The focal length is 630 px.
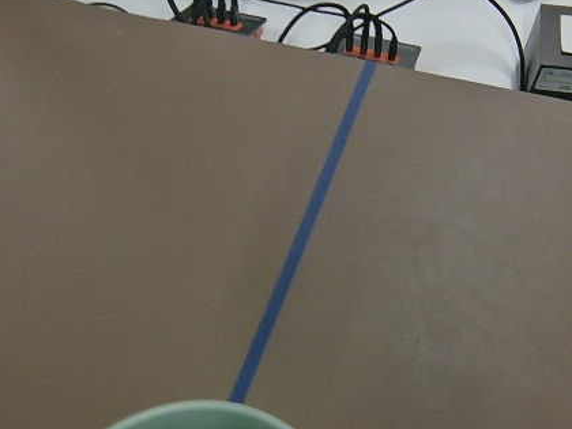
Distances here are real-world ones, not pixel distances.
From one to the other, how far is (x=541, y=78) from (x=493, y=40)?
0.365ft

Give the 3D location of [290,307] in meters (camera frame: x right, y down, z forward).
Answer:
(0.003, 0.064, 0.435)

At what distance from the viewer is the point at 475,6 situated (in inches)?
27.43

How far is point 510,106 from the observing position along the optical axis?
1.649 ft

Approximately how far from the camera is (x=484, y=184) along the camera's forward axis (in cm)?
47.0

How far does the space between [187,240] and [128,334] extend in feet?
0.26

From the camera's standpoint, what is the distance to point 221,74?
541mm

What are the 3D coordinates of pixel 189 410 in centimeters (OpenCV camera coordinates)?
(-3.2, 6.5, 20.8)

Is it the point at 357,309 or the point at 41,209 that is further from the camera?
the point at 41,209

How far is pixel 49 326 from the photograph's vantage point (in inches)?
17.40

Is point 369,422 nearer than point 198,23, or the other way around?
point 369,422

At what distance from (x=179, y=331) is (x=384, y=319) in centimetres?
14.1

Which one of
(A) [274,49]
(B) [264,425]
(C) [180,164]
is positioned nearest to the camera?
(B) [264,425]

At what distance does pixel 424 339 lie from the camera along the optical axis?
417 mm

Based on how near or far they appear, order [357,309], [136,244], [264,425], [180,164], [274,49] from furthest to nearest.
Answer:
1. [274,49]
2. [180,164]
3. [136,244]
4. [357,309]
5. [264,425]

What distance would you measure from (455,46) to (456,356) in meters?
0.38

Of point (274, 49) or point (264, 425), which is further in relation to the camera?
point (274, 49)

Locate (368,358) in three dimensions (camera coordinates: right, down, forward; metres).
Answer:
(0.054, 0.095, 0.414)

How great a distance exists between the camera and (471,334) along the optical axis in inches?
16.41

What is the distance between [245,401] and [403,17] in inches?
18.64

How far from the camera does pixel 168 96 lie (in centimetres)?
53.3

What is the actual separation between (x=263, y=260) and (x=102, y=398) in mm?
141

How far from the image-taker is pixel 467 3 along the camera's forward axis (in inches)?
27.55
